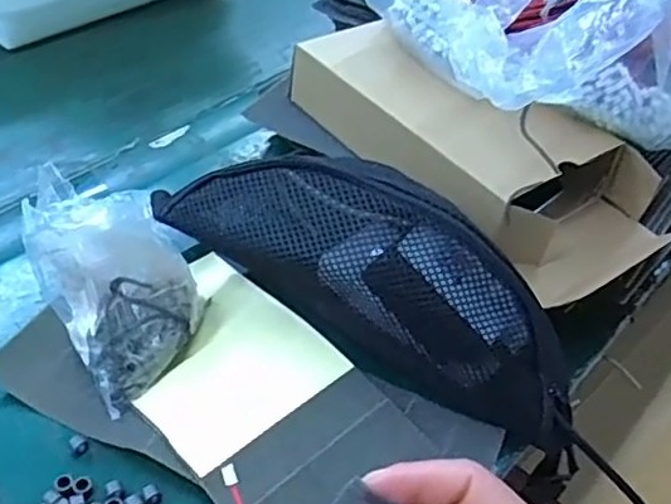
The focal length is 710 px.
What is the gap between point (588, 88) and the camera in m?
0.501

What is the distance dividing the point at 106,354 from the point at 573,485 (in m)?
0.407

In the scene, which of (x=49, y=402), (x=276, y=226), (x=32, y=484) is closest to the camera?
(x=32, y=484)

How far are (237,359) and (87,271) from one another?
107 millimetres

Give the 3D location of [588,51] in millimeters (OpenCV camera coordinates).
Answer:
(141, -112, 410)

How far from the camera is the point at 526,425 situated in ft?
1.467

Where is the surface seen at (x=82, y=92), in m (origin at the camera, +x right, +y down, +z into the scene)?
(-0.245, -0.153, 0.683)

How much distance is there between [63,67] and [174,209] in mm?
330

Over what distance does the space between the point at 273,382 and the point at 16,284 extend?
0.646 ft

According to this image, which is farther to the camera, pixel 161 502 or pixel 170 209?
pixel 170 209

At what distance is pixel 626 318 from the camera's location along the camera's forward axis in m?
0.532

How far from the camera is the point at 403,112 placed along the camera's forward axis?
0.520 m

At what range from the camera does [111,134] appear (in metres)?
0.626

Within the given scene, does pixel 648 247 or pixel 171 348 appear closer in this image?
pixel 171 348

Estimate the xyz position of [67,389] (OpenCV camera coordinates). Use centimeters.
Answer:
(-16.5, 8.5, 42.9)

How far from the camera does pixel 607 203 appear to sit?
21.30 inches

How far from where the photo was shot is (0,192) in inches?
21.32

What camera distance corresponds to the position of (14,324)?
0.459 m

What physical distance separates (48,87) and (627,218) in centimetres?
53.1

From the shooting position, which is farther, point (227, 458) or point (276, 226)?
point (276, 226)

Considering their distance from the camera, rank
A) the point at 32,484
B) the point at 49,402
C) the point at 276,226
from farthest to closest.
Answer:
1. the point at 276,226
2. the point at 49,402
3. the point at 32,484

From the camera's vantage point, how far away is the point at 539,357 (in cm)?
42.6

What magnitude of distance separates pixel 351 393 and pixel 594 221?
0.231 meters
